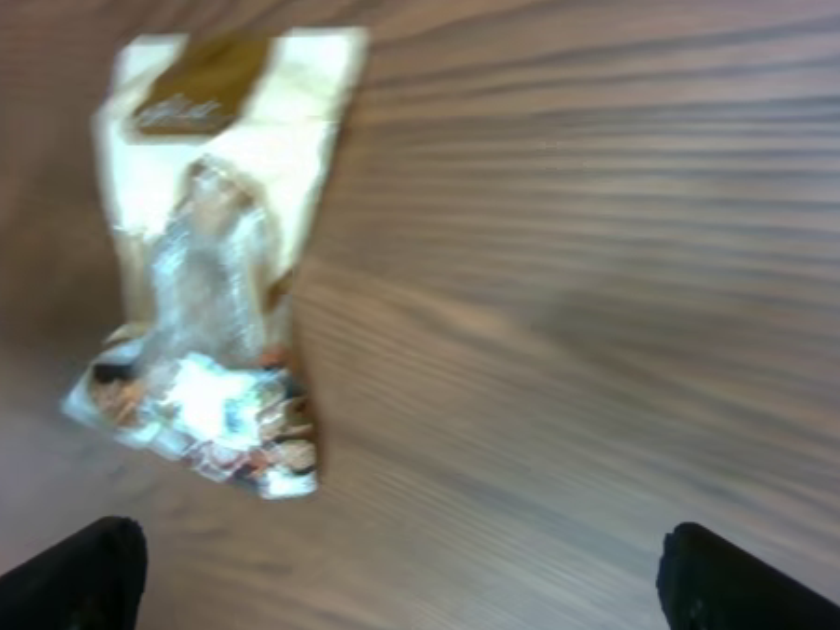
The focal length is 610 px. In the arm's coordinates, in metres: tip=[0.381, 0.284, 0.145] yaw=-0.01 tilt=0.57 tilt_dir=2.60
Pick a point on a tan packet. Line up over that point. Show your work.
Tan packet: pixel (215, 120)
Spot straight below the gripper: (604, 370)
Gap right in the picture ≈ -0.167 m
Gap up in the picture ≈ 0.100 m
Picture right, in the arm's axes = (cos(yaw), sin(yaw)) = (cos(-0.01), sin(-0.01)) = (1.000, -0.010)
Picture up, in the arm's axes = (-sin(yaw), cos(yaw)) = (0.010, 1.000)
Move = gap right × picture right + gap up × picture up = -0.167 × (1.000, -0.010) + 0.100 × (0.010, 1.000) = (-0.166, 0.102) m
New position = tip + move = (0.381, 0.284) + (-0.166, 0.102) = (0.215, 0.386) m
Length of the move = √((-0.166)² + 0.102²) = 0.195 m
Lined up already (within 0.02 m)? 0.195 ≥ 0.02, so no
